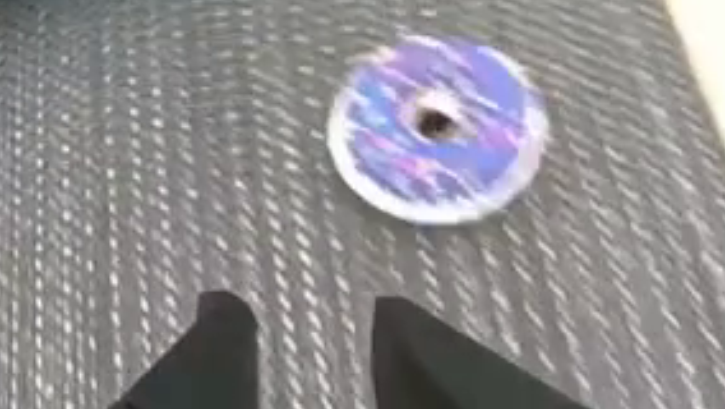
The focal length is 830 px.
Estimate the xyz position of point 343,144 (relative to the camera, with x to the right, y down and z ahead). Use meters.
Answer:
(-0.005, -0.015, 0.207)

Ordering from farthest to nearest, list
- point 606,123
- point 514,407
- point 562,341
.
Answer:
point 606,123 > point 562,341 > point 514,407

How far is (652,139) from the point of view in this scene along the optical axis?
21.6 centimetres

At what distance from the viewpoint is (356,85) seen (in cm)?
21.0

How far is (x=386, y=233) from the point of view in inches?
8.28

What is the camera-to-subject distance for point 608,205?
210mm

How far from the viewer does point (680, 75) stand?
223 mm

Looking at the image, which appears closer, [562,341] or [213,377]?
[213,377]

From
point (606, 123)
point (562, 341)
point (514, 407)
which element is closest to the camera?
point (514, 407)

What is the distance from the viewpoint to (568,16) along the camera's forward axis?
232 mm

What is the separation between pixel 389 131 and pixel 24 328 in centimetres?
10.5

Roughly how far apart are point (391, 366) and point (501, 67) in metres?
0.127

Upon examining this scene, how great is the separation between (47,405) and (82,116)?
81 mm

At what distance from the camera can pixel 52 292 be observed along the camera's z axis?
0.683 ft

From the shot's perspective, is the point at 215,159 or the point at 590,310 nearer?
the point at 590,310

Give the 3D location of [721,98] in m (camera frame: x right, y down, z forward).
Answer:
(0.087, -0.026, 0.220)

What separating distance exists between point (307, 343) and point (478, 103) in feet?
0.230

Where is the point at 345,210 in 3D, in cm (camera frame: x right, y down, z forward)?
(-0.5, 0.2, 21.3)

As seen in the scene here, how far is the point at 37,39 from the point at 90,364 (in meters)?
0.103

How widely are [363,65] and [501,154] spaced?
0.040 meters

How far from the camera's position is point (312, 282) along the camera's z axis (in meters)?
0.206

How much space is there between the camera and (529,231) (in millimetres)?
208

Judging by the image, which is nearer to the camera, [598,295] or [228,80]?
[598,295]
